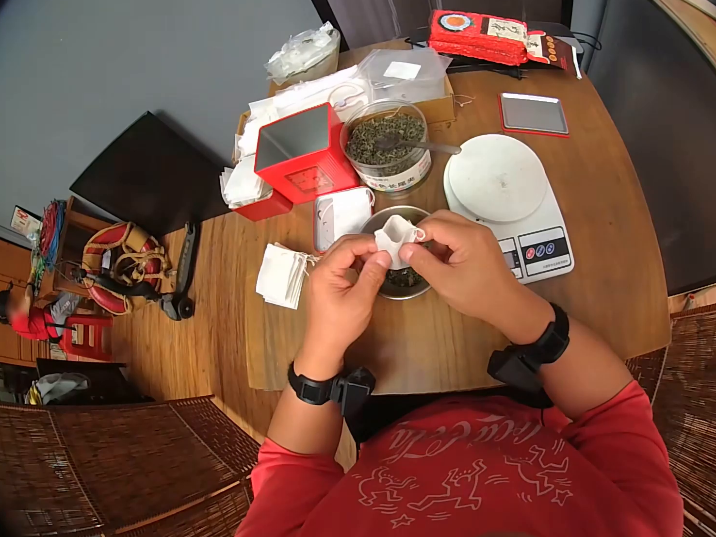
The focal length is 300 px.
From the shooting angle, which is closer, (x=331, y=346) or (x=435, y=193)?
(x=331, y=346)

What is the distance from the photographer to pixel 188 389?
53.38 inches

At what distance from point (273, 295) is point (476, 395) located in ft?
1.241

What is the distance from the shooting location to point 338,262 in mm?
292

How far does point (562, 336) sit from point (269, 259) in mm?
403

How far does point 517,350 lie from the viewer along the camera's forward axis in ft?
0.864

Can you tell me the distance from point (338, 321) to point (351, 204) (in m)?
0.221

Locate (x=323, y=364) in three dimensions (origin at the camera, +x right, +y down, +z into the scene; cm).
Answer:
(-3.7, 10.2, 30.7)

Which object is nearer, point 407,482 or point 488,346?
point 407,482

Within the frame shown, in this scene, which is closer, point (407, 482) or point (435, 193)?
point (407, 482)

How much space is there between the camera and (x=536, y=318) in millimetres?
250

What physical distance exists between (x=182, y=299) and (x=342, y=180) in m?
1.299

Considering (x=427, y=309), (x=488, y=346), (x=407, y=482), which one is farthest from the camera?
(x=427, y=309)

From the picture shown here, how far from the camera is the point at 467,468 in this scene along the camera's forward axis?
0.266 meters

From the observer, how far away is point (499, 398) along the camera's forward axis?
43.2 cm

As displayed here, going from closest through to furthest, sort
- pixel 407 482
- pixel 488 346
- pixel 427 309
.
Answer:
1. pixel 407 482
2. pixel 488 346
3. pixel 427 309

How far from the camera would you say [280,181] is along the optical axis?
1.353ft

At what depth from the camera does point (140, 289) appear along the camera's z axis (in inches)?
47.82

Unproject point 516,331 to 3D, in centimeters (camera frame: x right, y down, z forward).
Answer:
(15.3, 6.2, 25.5)

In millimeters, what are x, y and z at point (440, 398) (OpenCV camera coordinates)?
(141, 229, 475)

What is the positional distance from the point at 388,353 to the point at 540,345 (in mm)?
203

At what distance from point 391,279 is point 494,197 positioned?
0.592ft

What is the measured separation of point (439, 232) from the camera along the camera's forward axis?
27.2 cm
